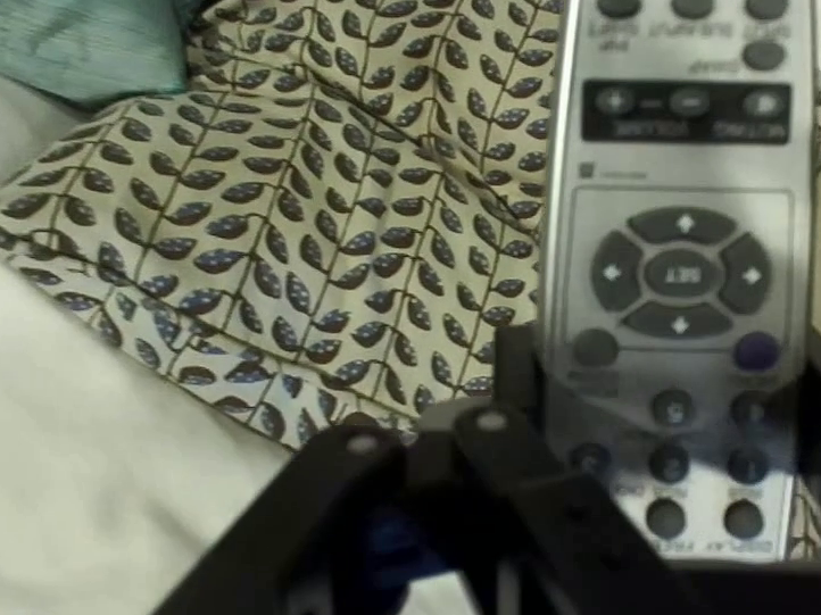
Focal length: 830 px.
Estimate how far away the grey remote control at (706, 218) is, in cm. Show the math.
Physical size ~ 4.5 cm
Edge pixels: (547, 211), (811, 223)
Size in pixels = sqrt((811 - 547)**2 + (223 - 211)**2) = 264 px
Distance from the camera = focal length * physical size / size in pixels = 830 * 4.5 / 264 = 14.1 cm
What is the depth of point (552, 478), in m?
0.103
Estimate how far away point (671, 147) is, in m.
0.146
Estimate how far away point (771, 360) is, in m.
0.145
